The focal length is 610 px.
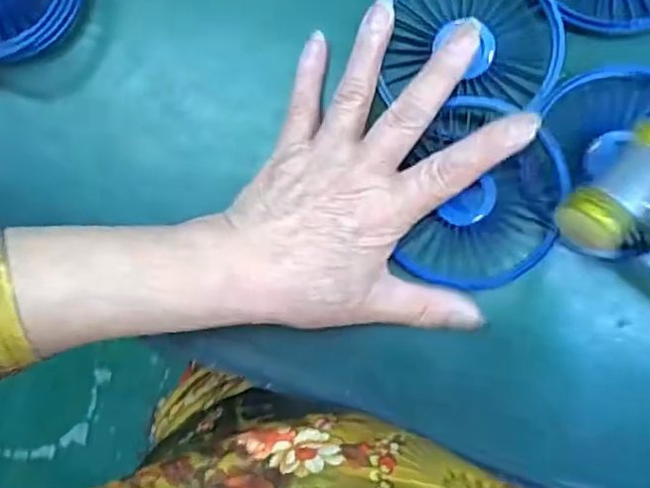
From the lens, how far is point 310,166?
0.953 feet

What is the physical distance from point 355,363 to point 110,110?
191 millimetres

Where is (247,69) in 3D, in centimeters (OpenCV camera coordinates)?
(-4.1, -9.4, 31.9)

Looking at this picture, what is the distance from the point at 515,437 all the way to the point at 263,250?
0.162 meters

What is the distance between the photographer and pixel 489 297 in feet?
1.101

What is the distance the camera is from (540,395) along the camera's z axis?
33.0 centimetres

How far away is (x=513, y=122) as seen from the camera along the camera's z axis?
0.910ft

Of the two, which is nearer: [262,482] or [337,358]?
[262,482]

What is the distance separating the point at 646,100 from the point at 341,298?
0.173 meters

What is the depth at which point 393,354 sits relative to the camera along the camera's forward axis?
0.337m

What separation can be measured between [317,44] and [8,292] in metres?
0.189

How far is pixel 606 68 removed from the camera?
0.304 meters

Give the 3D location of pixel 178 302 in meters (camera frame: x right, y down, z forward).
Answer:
(-0.065, 0.025, 0.266)

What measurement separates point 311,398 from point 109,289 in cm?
12.2

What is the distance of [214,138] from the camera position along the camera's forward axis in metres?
0.320

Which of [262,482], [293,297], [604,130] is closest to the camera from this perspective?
[262,482]

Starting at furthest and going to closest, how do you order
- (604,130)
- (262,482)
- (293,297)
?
(604,130) > (293,297) > (262,482)

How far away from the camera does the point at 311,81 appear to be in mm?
310

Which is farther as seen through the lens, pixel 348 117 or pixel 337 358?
pixel 337 358

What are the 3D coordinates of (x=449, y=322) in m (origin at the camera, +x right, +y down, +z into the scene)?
(0.058, 0.036, 0.304)

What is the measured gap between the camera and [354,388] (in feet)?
1.092

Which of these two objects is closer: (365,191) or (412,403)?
(365,191)

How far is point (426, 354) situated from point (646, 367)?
0.331 ft
